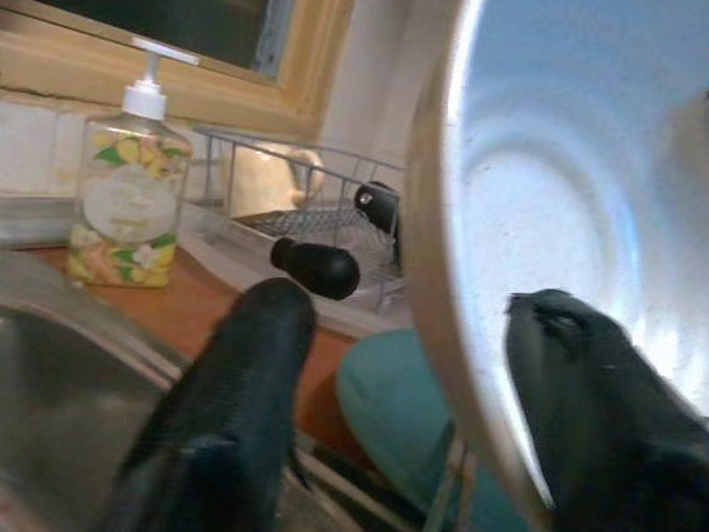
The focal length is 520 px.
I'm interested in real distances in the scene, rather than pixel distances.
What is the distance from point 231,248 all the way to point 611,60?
0.393 meters

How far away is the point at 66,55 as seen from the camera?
17.23 inches

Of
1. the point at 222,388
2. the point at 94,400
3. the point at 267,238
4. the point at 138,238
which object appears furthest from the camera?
the point at 267,238

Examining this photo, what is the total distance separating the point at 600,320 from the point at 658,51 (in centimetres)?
10.9

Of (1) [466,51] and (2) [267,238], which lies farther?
(2) [267,238]

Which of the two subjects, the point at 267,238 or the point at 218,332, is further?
the point at 267,238

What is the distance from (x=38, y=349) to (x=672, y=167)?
35.4 centimetres

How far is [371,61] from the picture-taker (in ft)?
2.672

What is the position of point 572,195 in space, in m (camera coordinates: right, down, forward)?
(0.067, -0.022, 0.157)

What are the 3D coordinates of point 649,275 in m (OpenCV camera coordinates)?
(0.097, 0.003, 0.167)

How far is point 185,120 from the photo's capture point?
1.835 feet

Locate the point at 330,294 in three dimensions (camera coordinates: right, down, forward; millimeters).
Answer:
(-20, 24, 428)

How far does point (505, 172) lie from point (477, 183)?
1.2 cm

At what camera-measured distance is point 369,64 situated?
81.4 cm

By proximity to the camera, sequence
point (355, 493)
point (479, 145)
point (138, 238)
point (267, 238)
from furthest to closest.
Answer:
1. point (267, 238)
2. point (138, 238)
3. point (355, 493)
4. point (479, 145)

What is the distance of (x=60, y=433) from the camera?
33.2cm

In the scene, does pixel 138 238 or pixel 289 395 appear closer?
pixel 289 395

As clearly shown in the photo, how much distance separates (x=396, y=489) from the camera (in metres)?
0.256

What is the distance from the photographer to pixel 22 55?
405mm

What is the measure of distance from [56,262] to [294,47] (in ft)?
1.541

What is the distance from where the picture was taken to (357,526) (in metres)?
0.234

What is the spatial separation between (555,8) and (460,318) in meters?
0.089

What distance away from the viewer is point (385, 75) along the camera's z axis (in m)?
0.861
